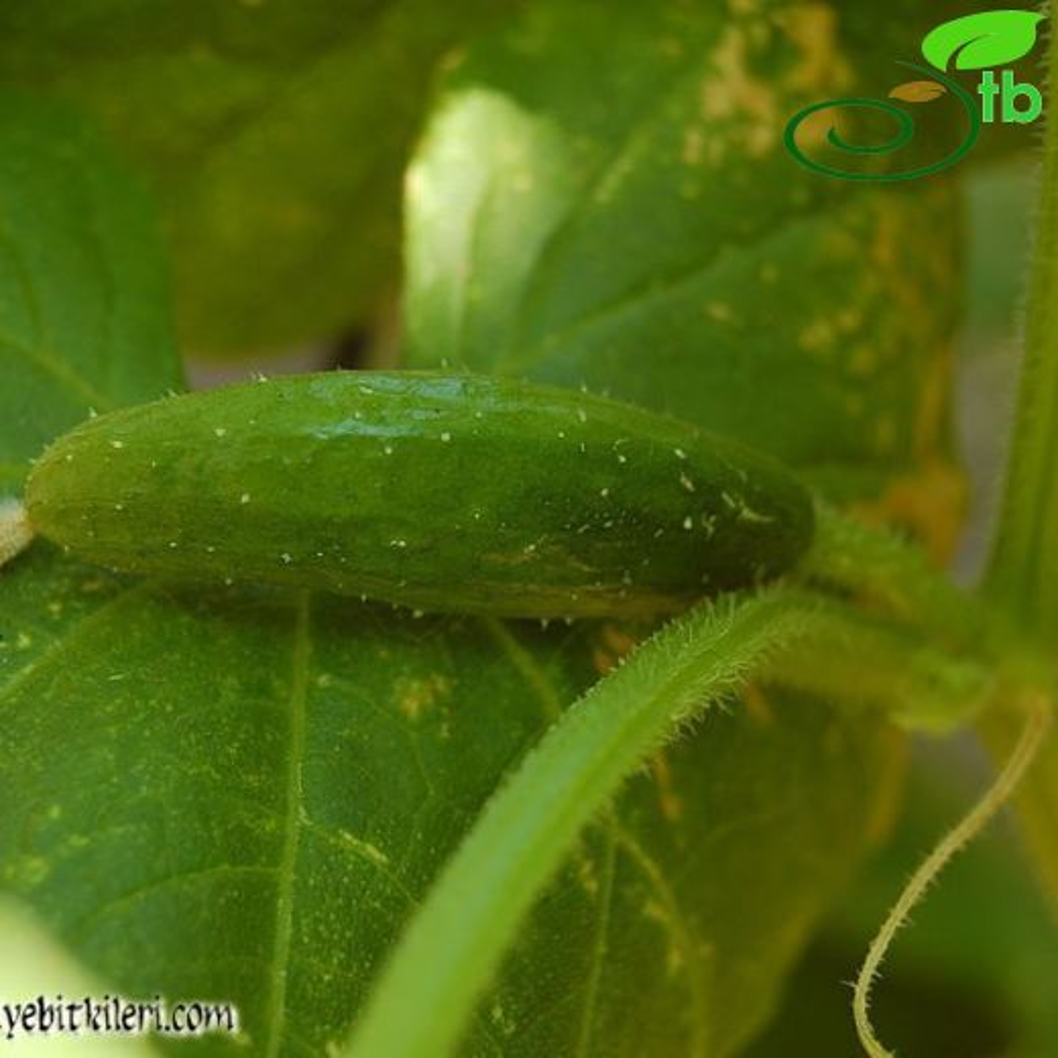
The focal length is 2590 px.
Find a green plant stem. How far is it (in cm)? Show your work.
Position in the image: (572, 800)
Opposite edges: (348, 1052), (784, 589)
Apparent span = √((784 - 348)² + (1052 - 589)²) = 636 px
Real span ≈ 5.0 cm
Depth = focal length × real span / apparent span = 2590 × 5.0 / 636 = 20.4 cm
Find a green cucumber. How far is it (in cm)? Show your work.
Position in the image: (424, 495)
Opposite edges: (33, 477), (808, 519)
Apparent span = √((808 - 33)² + (519 - 477)²) = 776 px
Real span ≈ 6.8 cm
Depth = focal length × real span / apparent span = 2590 × 6.8 / 776 = 22.7 cm
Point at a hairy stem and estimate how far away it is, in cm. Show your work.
Position in the image: (890, 576)
Opposite edges: (816, 534), (985, 629)
Apparent span = √((985 - 816)² + (629 - 534)²) = 194 px
Real span ≈ 2.0 cm
Depth = focal length × real span / apparent span = 2590 × 2.0 / 194 = 26.7 cm
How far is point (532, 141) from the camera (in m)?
0.28
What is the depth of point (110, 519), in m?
0.23
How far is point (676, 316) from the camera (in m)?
0.27
